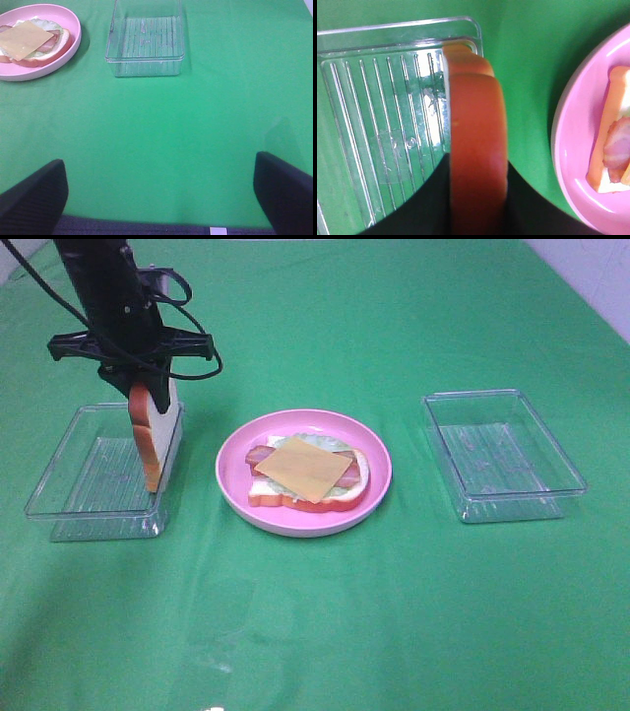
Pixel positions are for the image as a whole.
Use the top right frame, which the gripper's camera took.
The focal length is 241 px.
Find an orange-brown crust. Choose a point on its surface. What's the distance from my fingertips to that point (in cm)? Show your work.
Where the fingertips would meet: pixel (472, 170), depth ≈ 12.1 cm
Orange-brown crust: pixel (478, 147), depth ≈ 7.3 cm
Forward = object depth − fingertip depth = 7.3 − 12.1 = -4.8 cm
Right of the fingertips ≈ 0.2 cm
Down from the fingertips ≈ -1.9 cm
Total distance = √(forward² + right² + down²) = √((-4.8)² + 0.2² + (-1.9)²) = 5.2 cm
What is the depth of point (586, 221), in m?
0.21
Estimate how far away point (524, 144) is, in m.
0.23
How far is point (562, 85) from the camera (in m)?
0.21
